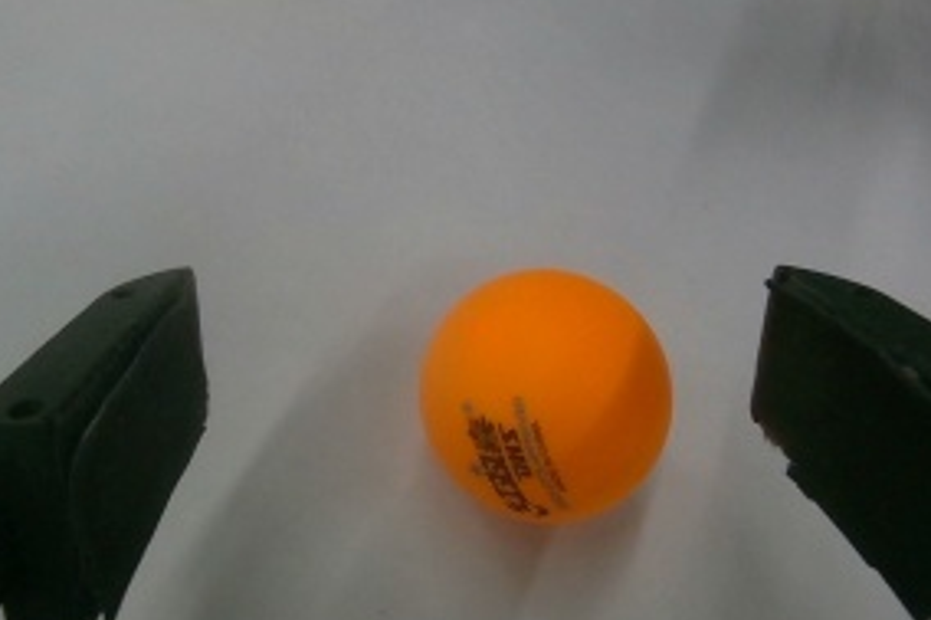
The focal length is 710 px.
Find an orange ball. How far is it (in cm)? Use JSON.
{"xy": [549, 398], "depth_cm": 10.0}
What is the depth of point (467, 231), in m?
0.165
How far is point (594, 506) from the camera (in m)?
0.107
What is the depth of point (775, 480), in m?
0.137
